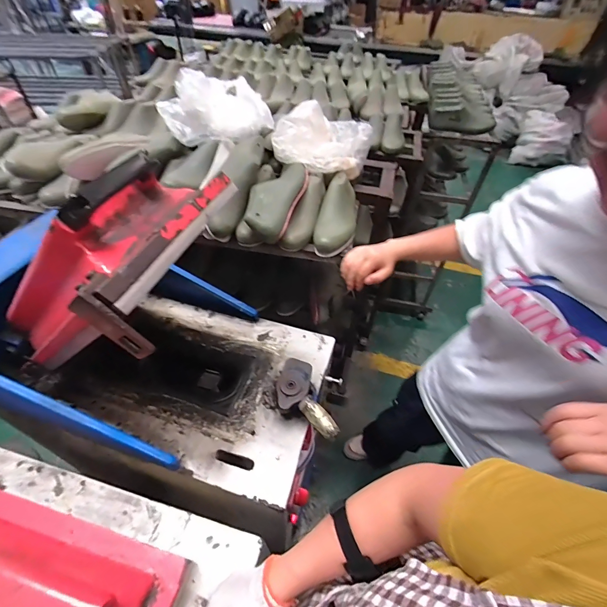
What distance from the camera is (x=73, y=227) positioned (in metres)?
0.38

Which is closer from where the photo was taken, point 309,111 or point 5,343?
point 5,343

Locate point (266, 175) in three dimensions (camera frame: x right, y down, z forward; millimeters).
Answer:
(-95, -331, 840)

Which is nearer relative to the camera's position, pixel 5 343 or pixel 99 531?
pixel 99 531

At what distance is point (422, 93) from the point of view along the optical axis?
5.068 ft

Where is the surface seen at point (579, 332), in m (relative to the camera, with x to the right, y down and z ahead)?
(0.369, 0.038, 0.434)

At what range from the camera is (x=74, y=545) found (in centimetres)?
48.4

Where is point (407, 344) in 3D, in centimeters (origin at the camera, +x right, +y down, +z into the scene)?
(63.4, 24.7, 197.2)

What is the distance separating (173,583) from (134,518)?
14.0 cm

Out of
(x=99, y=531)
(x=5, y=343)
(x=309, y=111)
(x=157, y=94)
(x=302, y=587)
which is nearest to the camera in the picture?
(x=302, y=587)

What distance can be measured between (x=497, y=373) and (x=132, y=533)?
68.1cm

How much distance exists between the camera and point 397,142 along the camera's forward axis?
1197 mm

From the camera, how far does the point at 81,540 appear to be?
1.633 feet

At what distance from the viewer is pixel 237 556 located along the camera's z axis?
0.53 m

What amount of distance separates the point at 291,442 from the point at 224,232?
1.523 ft

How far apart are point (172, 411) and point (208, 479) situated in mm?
163

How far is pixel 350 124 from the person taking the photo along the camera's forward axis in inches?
37.09

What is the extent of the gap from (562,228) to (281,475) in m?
0.62

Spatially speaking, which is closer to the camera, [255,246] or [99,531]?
[99,531]

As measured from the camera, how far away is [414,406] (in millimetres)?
862

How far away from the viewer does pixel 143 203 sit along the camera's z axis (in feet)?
1.54

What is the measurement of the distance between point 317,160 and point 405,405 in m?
0.69

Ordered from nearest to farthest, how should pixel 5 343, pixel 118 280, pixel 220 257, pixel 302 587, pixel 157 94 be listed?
pixel 118 280 → pixel 302 587 → pixel 5 343 → pixel 220 257 → pixel 157 94
